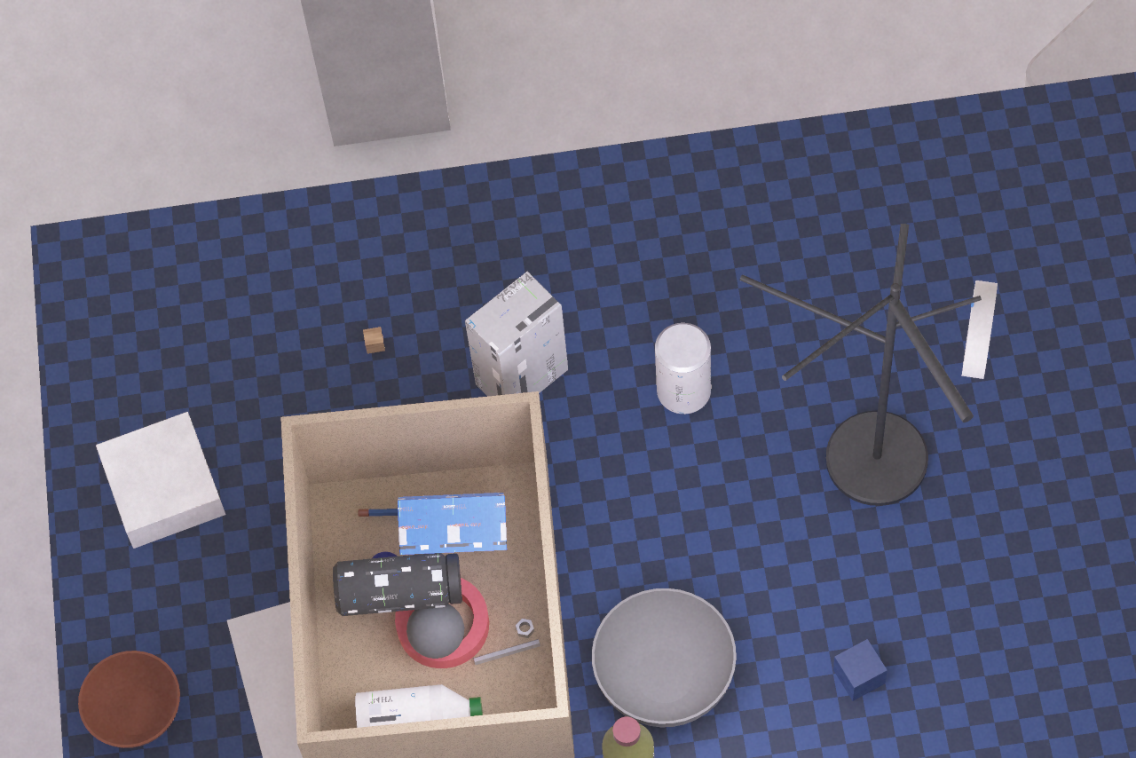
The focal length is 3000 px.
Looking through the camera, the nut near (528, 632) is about 3.5 metres away.
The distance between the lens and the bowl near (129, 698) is 3.5 metres.
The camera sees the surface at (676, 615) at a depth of 3.5 metres.
